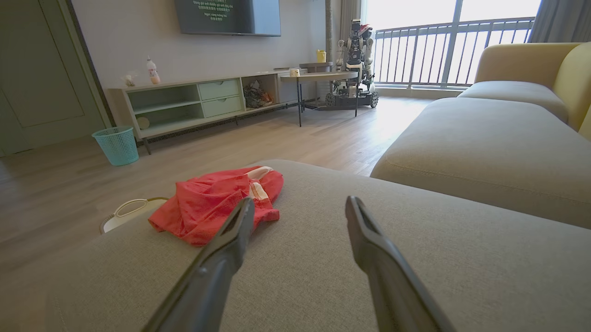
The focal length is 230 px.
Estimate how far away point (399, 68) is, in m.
3.626
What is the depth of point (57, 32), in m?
1.838
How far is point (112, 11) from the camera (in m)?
1.688
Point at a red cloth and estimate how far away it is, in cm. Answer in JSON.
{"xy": [191, 216], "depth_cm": 31.3}
